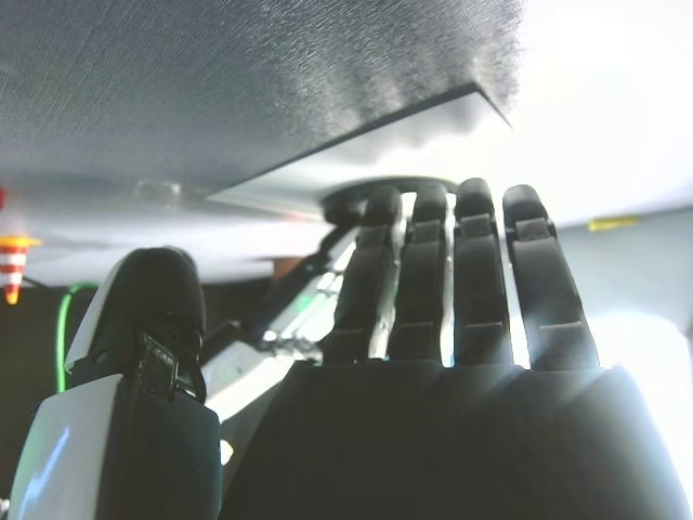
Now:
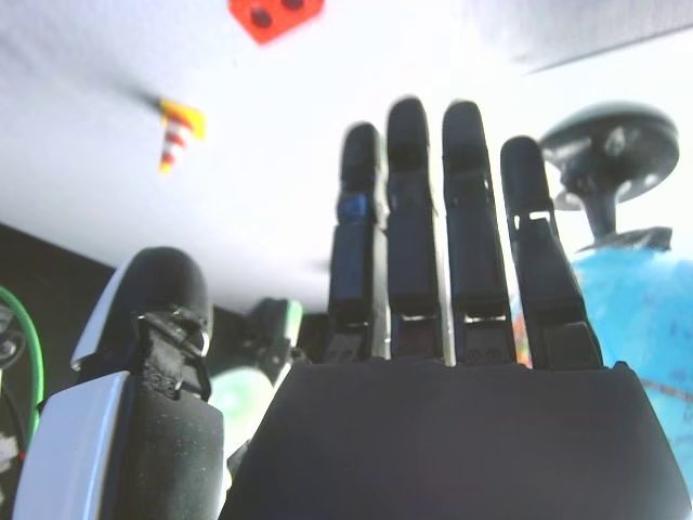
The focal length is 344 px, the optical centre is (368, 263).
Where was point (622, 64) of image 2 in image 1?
[369, 147]
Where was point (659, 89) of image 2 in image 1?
[437, 150]
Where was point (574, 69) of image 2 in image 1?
[321, 160]
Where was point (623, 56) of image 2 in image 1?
[363, 143]
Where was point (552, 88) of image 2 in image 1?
[316, 171]
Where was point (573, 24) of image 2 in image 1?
[273, 140]
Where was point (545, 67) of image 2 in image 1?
[287, 165]
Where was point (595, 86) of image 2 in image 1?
[360, 162]
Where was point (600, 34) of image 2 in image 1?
[314, 138]
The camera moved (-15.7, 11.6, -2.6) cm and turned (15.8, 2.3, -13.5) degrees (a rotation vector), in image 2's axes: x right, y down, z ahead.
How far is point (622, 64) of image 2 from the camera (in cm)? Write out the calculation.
Same point in image 1: (369, 147)
Lens distortion: too large to triangulate
Estimated depth ≈ 20.5 cm
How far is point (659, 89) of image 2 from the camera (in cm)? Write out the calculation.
Same point in image 1: (437, 150)
Lens distortion: too large to triangulate
Estimated depth ≈ 21.5 cm
